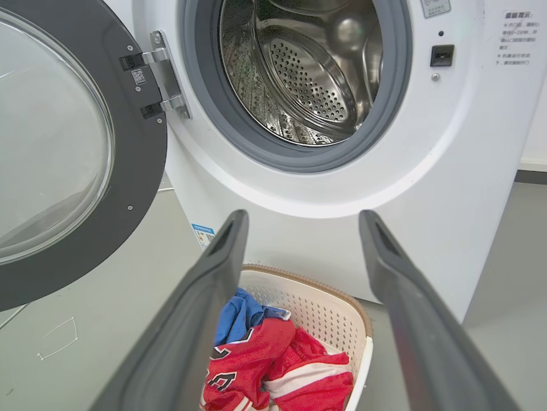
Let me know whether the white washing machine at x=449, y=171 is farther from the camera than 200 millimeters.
Yes.
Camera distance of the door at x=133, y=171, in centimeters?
48.5
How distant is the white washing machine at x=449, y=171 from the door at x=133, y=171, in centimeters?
47.8
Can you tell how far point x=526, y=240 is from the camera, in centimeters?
63.9
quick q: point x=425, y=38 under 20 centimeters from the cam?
No.
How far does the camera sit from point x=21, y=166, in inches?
15.9
